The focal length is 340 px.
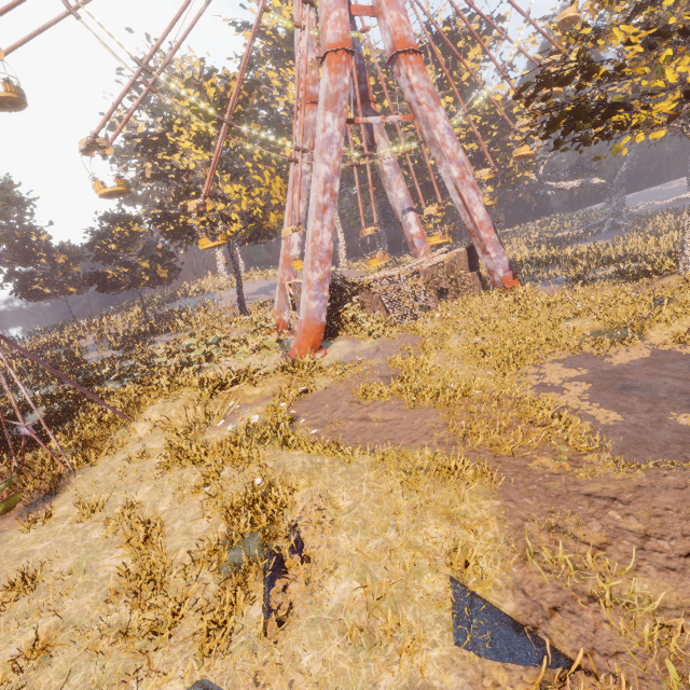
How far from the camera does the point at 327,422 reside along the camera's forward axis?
1083 cm

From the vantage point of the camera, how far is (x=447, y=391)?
10.1 m

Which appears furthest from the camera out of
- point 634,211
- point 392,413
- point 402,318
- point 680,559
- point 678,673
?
point 634,211

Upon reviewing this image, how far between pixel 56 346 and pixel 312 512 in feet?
129

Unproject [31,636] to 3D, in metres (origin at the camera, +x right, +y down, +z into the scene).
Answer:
(-5.33, 4.96, 5.87)

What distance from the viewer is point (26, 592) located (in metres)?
6.66

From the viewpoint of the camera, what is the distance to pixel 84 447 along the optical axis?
1417 centimetres

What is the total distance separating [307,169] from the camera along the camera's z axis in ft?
80.9

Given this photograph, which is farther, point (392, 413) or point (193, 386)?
point (193, 386)

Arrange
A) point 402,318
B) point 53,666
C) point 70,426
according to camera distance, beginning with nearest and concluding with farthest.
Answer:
point 53,666 → point 70,426 → point 402,318

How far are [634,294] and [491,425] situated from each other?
13735 millimetres

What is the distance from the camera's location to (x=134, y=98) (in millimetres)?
53625

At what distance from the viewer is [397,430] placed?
994cm

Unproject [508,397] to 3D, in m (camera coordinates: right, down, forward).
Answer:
(4.86, 1.56, 10.27)

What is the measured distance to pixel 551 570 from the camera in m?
5.01

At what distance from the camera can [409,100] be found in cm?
2089

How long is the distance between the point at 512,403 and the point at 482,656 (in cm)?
675

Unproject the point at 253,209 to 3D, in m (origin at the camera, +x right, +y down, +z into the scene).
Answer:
(-7.30, -10.84, 27.64)

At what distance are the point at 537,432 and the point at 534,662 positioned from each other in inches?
224

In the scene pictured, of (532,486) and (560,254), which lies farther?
(560,254)

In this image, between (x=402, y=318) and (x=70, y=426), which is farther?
(x=402, y=318)

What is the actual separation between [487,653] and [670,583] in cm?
266

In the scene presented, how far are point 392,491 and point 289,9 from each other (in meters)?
57.4
